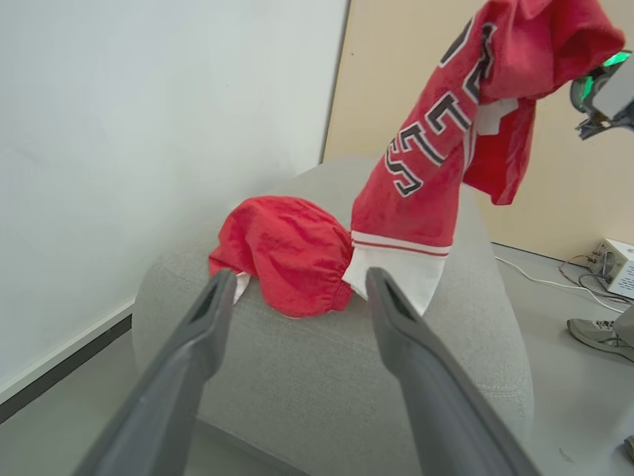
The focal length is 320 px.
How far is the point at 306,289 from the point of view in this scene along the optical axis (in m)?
0.380

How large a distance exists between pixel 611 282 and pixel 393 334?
5.541ft

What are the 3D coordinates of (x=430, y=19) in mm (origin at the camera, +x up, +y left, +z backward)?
(800, -413, -1214)

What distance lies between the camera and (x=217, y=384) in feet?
1.379

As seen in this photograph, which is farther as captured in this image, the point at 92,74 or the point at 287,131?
the point at 287,131

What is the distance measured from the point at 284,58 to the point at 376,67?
44.2cm

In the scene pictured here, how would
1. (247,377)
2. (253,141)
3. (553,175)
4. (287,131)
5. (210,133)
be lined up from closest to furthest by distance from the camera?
(247,377) → (210,133) → (253,141) → (287,131) → (553,175)

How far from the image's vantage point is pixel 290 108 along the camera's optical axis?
47.44 inches

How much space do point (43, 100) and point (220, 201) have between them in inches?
21.39

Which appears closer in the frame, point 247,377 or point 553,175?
point 247,377

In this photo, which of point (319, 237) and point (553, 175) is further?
point (553, 175)

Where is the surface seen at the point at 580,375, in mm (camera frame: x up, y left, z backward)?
(-370, -710, -868)

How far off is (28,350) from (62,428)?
0.152 meters

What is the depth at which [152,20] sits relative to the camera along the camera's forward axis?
576 millimetres

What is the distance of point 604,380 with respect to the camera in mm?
861

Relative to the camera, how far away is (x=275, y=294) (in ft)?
1.247

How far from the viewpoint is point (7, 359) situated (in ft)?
1.554

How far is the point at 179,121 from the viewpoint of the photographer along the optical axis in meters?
0.716

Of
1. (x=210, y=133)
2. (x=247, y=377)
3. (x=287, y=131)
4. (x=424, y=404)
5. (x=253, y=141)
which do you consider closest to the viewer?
(x=424, y=404)

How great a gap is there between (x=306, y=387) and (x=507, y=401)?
8.89 inches

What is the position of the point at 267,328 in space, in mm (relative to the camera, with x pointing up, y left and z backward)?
(-113, 62, -392)

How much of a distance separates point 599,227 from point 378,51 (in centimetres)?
120.2

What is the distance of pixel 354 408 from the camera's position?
1.202 ft
